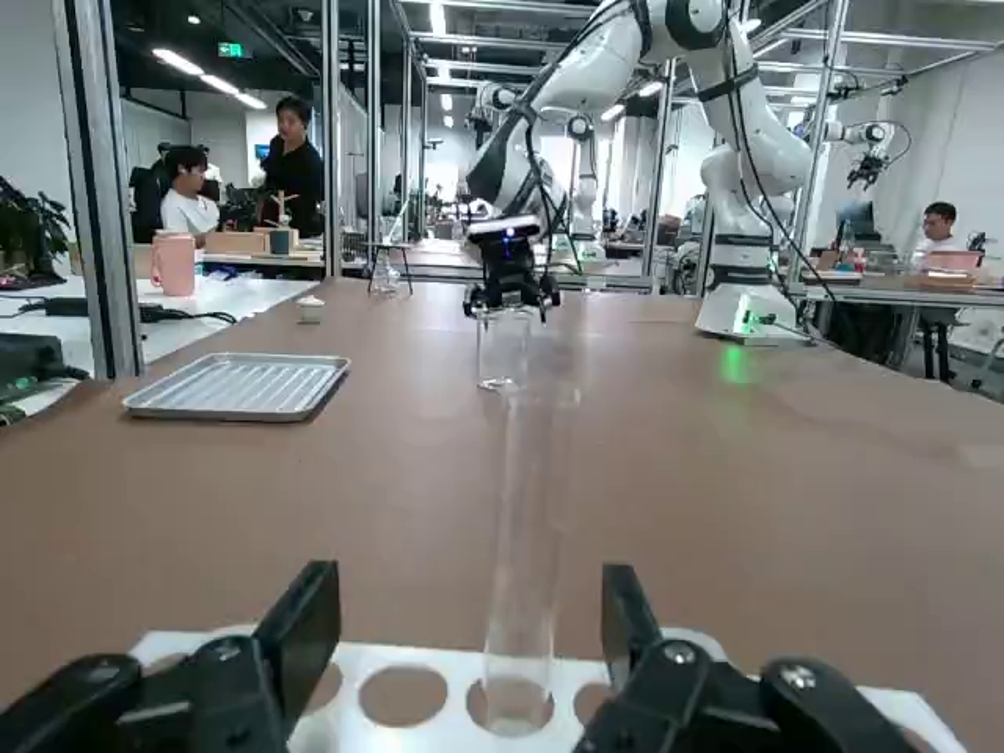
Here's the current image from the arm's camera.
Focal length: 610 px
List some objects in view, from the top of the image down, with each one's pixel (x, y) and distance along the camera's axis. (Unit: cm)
- pink mug: [173, 254]; 148.9 cm
- black power strip: [55, 306]; 118.7 cm
- small white container: [311, 308]; 117.9 cm
- clear glass test tube: [504, 334]; 83.0 cm
- silver metal tray: [221, 386]; 73.1 cm
- clear glass test tube: [538, 424]; 13.9 cm

